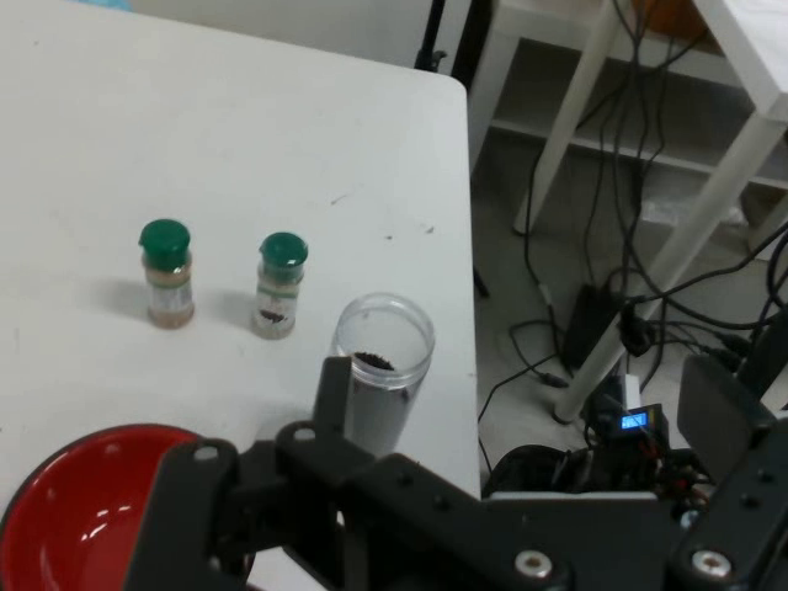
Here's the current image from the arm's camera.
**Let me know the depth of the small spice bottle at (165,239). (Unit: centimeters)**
57.1 centimeters

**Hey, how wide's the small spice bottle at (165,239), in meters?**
0.033 meters

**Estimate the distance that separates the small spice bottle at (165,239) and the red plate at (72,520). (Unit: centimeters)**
20.9 centimeters

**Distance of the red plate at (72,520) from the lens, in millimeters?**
502 millimeters

